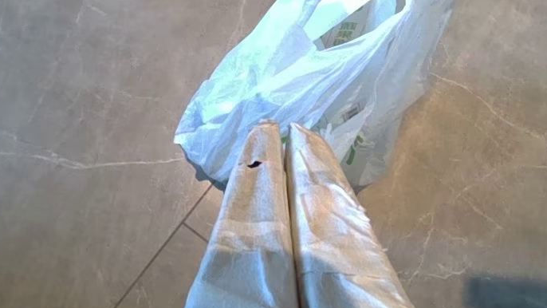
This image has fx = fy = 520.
1. Give a pixel on the trash bag, and its distance along the optical axis in cm.
(312, 56), 44.7 centimeters
2. Could you estimate how far point (537, 306) is from the camera?
70.8 centimeters
3. How far into the scene is point (345, 31), counting from the camera?
43.5 centimeters
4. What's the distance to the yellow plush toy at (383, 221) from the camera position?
yellow plush toy not visible
